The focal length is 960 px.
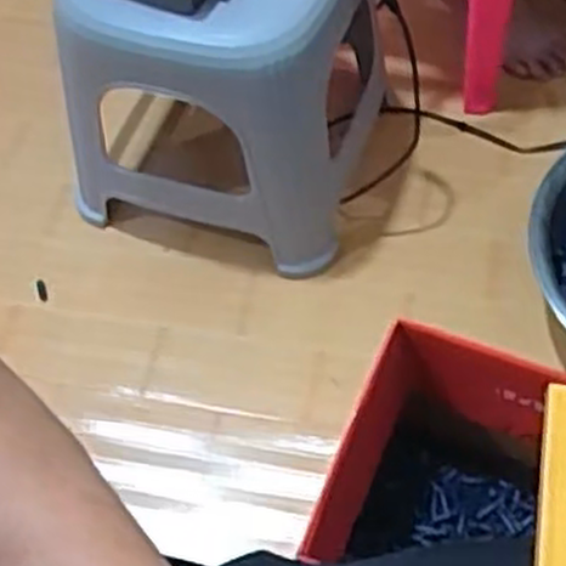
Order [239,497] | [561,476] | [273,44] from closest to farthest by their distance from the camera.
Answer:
[561,476] < [273,44] < [239,497]

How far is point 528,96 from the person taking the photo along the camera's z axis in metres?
1.20

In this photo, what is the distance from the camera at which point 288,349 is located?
3.315ft

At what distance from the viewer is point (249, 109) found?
2.887 feet

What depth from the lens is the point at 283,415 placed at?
98.1 cm

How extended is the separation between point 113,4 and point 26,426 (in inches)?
23.07

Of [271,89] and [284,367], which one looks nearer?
[271,89]

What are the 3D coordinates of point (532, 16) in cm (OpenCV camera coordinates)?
(32.2, -34.3, 121.1)

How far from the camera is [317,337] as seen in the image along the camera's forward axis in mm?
1012

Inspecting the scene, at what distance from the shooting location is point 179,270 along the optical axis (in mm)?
1078

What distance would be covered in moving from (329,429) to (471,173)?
35.6 cm

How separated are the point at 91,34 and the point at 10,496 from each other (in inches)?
24.26

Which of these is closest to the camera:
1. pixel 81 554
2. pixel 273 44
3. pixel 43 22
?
pixel 81 554

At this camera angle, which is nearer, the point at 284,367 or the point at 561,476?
the point at 561,476

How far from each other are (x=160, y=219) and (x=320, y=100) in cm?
31.2

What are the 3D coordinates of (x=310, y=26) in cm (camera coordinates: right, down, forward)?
(2.4, -22.7, 83.8)

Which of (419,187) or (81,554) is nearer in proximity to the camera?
(81,554)

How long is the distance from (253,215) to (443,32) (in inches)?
17.90

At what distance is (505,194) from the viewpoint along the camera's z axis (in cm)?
105.6

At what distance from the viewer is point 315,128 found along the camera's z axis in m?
0.91

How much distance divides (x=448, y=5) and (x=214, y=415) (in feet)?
2.07

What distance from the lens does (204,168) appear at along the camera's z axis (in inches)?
48.06

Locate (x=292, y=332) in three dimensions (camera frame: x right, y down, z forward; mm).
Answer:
(10, 51, 1019)
